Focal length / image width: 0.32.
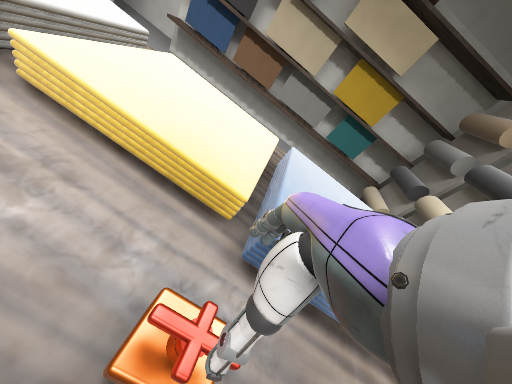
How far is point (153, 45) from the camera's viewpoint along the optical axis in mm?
2825

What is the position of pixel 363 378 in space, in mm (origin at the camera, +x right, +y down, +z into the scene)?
(198, 344, 334)

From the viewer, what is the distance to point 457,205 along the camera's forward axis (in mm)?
1934

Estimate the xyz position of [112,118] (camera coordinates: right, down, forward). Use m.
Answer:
(-0.263, -0.135, 0.332)

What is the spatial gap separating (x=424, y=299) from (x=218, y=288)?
0.304m

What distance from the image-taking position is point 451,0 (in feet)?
8.012

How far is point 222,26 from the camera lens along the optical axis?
101.18 inches

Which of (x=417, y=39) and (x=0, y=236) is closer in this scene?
(x=0, y=236)

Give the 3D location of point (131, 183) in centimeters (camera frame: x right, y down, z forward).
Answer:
(-22.3, -1.5, 32.3)

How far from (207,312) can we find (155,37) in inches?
171.87

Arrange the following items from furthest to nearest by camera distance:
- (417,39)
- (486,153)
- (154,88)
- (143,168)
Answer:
(417,39), (486,153), (154,88), (143,168)

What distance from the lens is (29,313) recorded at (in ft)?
0.582

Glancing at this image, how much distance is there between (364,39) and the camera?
2.274m

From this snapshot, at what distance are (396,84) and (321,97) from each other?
2.999 feet

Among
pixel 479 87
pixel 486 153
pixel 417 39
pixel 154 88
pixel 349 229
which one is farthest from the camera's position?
pixel 479 87

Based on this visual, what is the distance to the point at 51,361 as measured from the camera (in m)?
0.167

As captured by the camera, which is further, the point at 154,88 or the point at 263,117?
the point at 263,117

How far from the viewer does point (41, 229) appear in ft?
0.722

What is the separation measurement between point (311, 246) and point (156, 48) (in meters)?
3.880

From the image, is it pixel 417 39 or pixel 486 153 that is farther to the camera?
pixel 417 39

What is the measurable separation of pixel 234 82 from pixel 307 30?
129.1cm

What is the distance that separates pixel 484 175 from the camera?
66.96 inches

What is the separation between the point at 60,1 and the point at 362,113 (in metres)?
3.139
